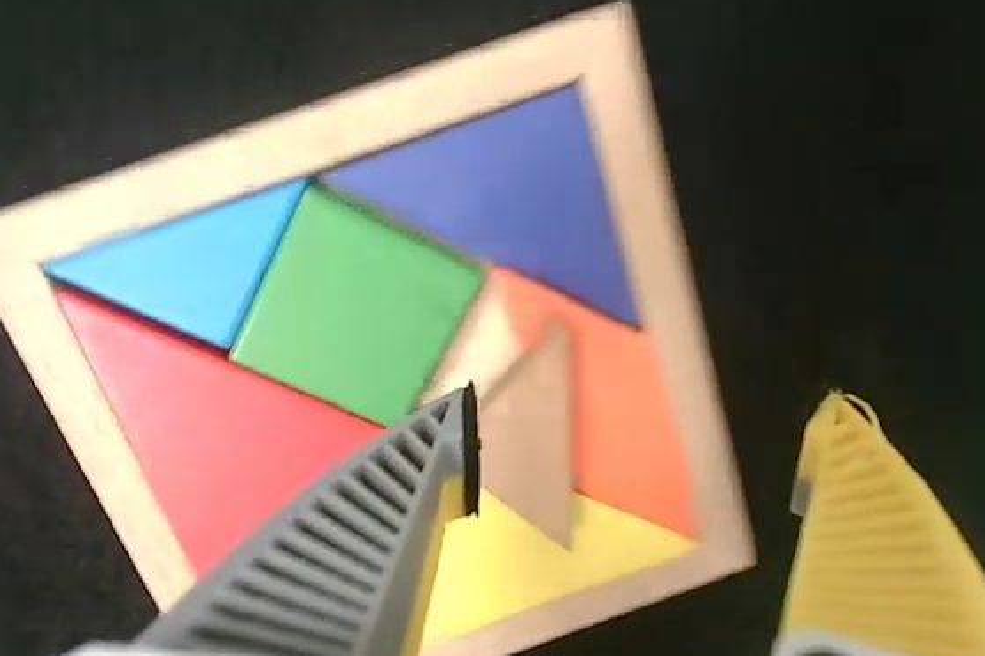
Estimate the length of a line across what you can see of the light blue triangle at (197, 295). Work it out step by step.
True span ~ 2.3 cm
Opposite edges: (173, 220), (212, 342)
Span in pixels = sqrt((212 - 173)**2 + (342 - 220)**2) = 128 px
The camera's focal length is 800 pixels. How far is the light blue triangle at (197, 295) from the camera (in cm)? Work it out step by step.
Distance = focal length * true span / span in pixels = 800 * 2.3 / 128 = 14.4 cm
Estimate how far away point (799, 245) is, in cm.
16.4
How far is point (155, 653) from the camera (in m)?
0.07
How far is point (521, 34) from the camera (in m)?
0.15
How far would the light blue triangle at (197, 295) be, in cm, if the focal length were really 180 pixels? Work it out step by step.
Distance = focal length * true span / span in pixels = 180 * 2.3 / 128 = 3.2 cm
